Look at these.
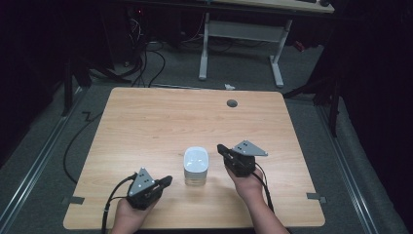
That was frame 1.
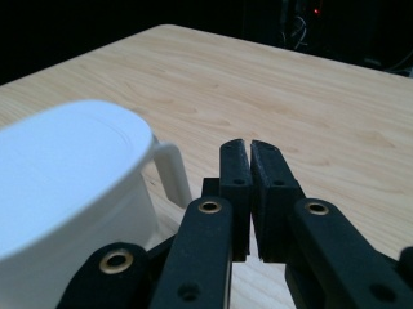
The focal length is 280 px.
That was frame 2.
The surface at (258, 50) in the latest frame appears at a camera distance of 19 inches.
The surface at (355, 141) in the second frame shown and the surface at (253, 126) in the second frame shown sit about 4 inches from each other.
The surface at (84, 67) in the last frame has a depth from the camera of 18 inches.
